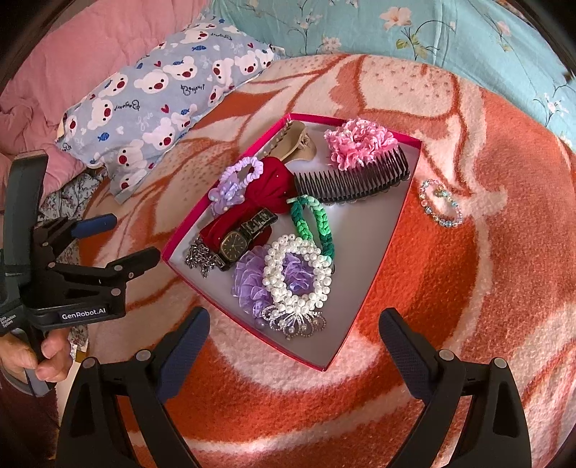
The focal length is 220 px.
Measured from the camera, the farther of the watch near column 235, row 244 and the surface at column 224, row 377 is the watch near column 235, row 244.
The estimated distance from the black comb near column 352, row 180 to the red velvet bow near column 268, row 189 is 3.8 in.
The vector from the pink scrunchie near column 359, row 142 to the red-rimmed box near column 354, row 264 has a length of 5.9 in.
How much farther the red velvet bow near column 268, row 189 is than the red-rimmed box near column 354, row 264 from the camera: 1.9 in.
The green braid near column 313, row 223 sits 9.0 in from the camera.
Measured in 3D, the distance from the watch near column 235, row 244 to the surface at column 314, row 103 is 12.1 in.
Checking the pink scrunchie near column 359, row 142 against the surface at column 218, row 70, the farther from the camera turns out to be the surface at column 218, row 70.
